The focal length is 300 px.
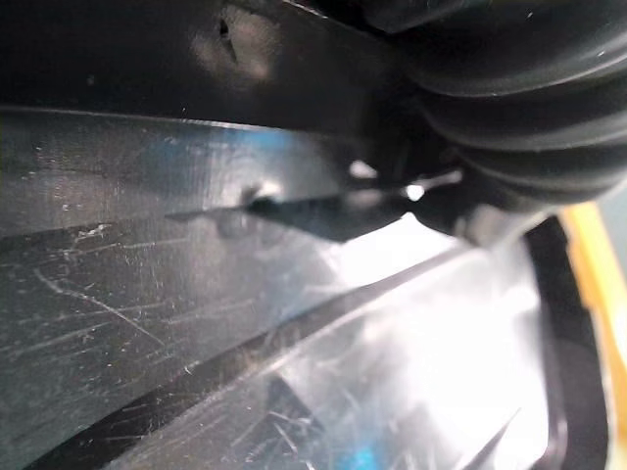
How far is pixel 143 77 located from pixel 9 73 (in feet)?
0.065

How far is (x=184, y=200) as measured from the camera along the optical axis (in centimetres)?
6.9

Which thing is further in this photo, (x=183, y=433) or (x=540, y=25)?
(x=183, y=433)

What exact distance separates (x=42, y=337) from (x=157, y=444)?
3.0cm

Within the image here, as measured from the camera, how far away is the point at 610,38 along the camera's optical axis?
4.6 centimetres

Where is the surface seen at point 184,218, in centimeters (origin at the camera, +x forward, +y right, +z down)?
(7.0, -3.2, -0.6)

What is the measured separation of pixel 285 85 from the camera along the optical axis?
7.3 centimetres

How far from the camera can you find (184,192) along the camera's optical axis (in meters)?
0.069

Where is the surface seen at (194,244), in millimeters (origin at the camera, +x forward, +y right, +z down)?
(72, -31, 0)

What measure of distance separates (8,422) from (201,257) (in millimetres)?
42

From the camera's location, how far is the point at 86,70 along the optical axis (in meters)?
0.052

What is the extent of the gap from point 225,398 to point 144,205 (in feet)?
0.160

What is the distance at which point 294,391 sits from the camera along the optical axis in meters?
0.083

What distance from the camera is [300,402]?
0.084 meters

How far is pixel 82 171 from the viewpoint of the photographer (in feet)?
0.183

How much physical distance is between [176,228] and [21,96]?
0.110 ft

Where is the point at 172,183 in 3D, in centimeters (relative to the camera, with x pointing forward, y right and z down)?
(6.7, -3.4, -1.4)

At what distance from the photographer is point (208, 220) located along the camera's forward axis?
0.073m
